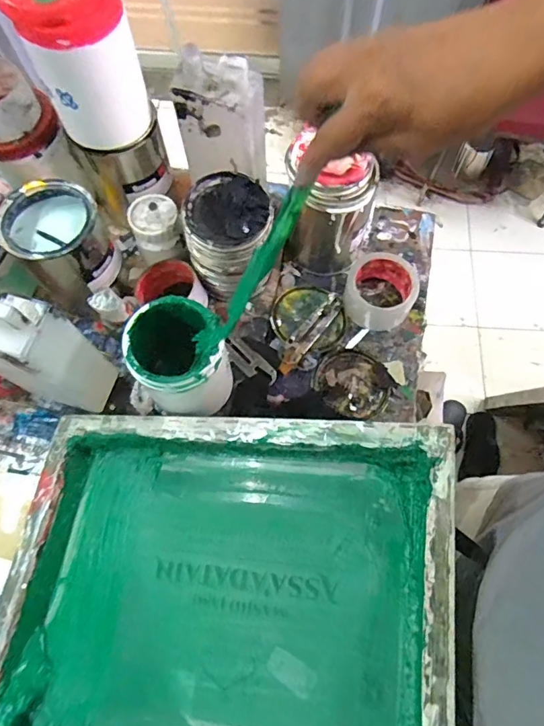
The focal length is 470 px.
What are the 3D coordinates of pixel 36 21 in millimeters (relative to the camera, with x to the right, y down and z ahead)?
(-210, -306, 438)

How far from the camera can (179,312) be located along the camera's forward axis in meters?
0.50

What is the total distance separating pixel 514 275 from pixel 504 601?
5.148 feet

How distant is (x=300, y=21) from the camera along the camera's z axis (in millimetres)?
1577

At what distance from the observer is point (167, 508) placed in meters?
0.53

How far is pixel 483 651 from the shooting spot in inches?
14.06

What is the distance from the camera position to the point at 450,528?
406mm

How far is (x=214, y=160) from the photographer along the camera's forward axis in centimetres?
60.8

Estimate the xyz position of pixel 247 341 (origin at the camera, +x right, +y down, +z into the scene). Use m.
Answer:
(-0.031, -0.028, 0.629)

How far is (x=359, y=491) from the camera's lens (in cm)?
47.9

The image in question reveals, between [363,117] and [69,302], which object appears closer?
[363,117]

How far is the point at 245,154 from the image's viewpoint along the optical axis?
59.1cm

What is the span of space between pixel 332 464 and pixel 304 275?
30.5 cm

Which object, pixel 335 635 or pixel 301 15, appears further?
pixel 301 15

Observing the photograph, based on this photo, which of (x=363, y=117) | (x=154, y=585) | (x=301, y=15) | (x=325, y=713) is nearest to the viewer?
(x=363, y=117)

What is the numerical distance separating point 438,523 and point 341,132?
0.32 m

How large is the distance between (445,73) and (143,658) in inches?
21.90

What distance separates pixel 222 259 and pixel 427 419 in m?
0.44

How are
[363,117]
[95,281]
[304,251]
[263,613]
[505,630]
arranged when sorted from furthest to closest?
[304,251]
[95,281]
[263,613]
[505,630]
[363,117]

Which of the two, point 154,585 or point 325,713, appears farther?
point 154,585

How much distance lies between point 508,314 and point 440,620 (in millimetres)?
1468

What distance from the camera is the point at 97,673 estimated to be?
0.48m

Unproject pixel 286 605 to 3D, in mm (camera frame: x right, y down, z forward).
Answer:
(14, 233, 449)
